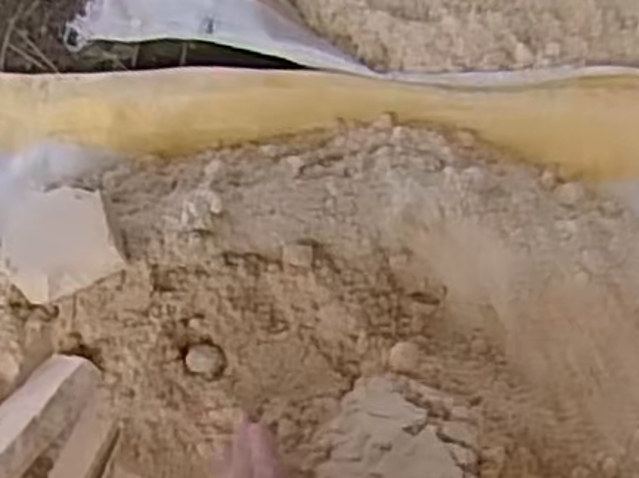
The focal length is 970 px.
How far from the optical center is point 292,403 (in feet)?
1.762

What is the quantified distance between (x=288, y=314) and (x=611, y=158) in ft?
0.808

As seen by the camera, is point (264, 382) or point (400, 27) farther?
point (400, 27)

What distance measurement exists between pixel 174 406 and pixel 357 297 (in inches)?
4.90

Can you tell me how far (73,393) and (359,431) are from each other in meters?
0.156

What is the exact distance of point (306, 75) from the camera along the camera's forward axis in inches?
26.65

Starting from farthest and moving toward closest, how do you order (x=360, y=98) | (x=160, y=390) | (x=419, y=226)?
(x=360, y=98) > (x=419, y=226) > (x=160, y=390)

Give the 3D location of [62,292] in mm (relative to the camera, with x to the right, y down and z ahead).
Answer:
(-146, 31, 553)

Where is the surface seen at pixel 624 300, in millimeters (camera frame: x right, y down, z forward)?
(177, 35, 562)

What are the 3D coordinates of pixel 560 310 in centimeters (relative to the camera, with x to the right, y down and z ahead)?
(14.1, 4.2, 56.8)

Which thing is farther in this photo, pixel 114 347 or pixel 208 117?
pixel 208 117

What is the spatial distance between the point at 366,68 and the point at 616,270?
0.720 feet

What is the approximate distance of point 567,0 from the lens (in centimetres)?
67.5

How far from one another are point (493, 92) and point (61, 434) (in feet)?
1.146

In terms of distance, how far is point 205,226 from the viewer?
22.28 inches

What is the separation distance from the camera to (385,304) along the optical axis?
1.914ft

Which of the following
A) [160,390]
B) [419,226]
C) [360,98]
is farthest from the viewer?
[360,98]

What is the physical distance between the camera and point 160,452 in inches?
20.86

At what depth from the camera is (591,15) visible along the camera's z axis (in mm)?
668

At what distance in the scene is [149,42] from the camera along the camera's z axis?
73.1cm

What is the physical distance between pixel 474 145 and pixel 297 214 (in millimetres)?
143

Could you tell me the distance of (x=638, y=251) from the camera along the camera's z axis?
22.73 inches

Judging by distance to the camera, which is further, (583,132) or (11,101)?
(11,101)
